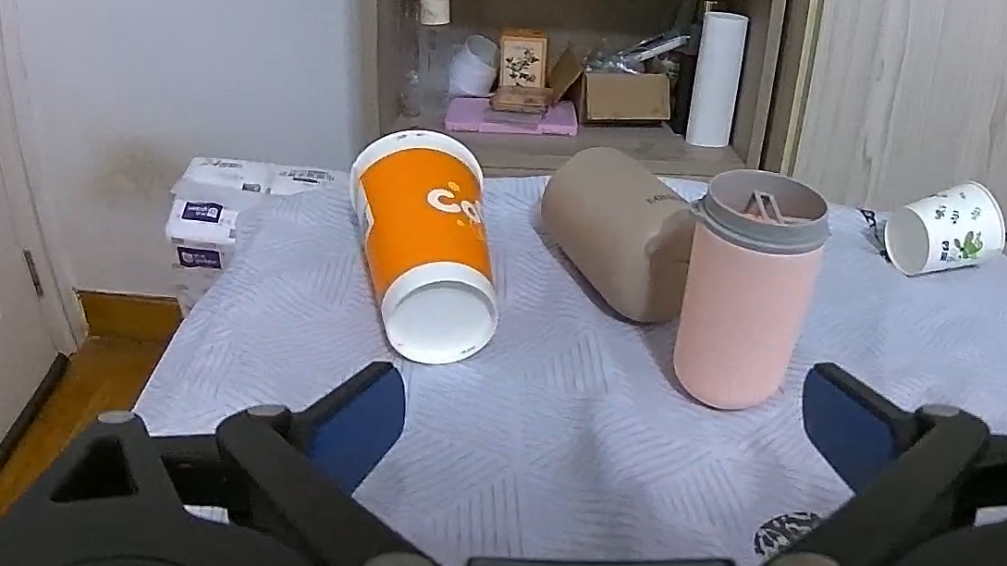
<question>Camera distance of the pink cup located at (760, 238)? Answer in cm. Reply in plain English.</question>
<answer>Relative to the camera, the pink cup located at (760, 238) sits at a depth of 29.3 cm.</answer>
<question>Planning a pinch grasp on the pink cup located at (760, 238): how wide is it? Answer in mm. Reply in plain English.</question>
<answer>The pink cup located at (760, 238) is roughly 60 mm across.</answer>
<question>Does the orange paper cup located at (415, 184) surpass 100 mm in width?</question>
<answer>no</answer>
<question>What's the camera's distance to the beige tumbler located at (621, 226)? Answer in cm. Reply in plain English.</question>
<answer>In this image, the depth of the beige tumbler located at (621, 226) is roughly 38.4 cm.</answer>
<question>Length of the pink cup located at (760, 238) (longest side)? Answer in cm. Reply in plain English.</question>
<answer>At full length, the pink cup located at (760, 238) measures close to 12.0 cm.</answer>
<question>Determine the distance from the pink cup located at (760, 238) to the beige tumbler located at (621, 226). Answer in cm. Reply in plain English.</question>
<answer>The beige tumbler located at (621, 226) lies at a distance from the pink cup located at (760, 238) of about 10.8 cm.</answer>
